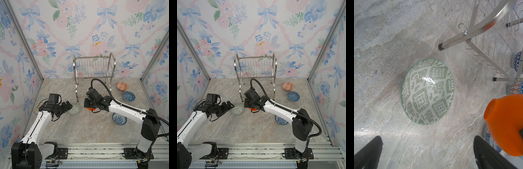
Need depth of the point at (465,81) from the camera. A rough figure will do. Tell me briefly. Answer: About 33cm.
In terms of distance from the camera, does the point at (417,88) exceed the point at (377,71)? Answer: yes
So is the point at (404,132) further from the camera than 40cm, would you say? Answer: no
How much distance separates the camera from the point at (393,155)? A rough figure will do. Tell me briefly. Answer: Roughly 20cm.
Which is the far one, the green-white bowl at pixel (427,91) or the point at (504,161)? Tell me briefly. Answer: The more distant is the green-white bowl at pixel (427,91).
distance from the green-white bowl at pixel (427,91) to the point at (417,88)? A rough figure will do. Tell me briefly. Answer: 3cm
What's the distance between the point at (465,81) and the point at (377,71)? A rough figure will do. Tell me briefly. Answer: It comes to 26cm.
How far are the point at (504,161) and the point at (404,132) from each other? A rough figure will do. Tell me briefly. Answer: It comes to 20cm.
